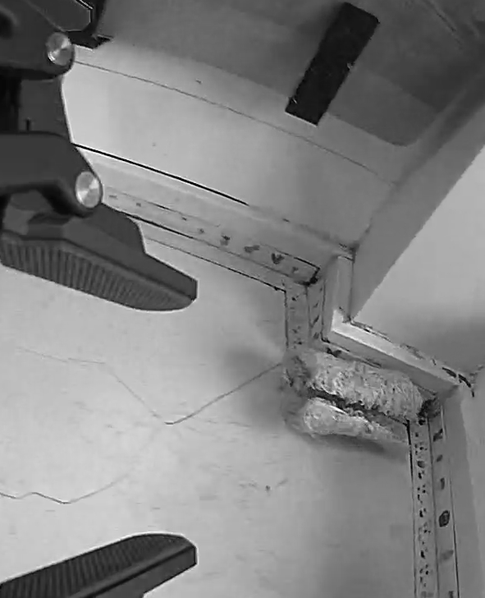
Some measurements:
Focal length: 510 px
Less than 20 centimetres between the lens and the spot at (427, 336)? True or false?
False

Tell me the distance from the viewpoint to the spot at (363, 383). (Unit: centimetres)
Approx. 29.0 centimetres

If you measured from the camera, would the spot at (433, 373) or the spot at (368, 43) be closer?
The spot at (368, 43)

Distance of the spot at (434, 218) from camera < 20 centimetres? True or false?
False

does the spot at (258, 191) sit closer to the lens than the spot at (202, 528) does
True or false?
False

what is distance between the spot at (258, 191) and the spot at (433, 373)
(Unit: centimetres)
Approx. 18.4 centimetres

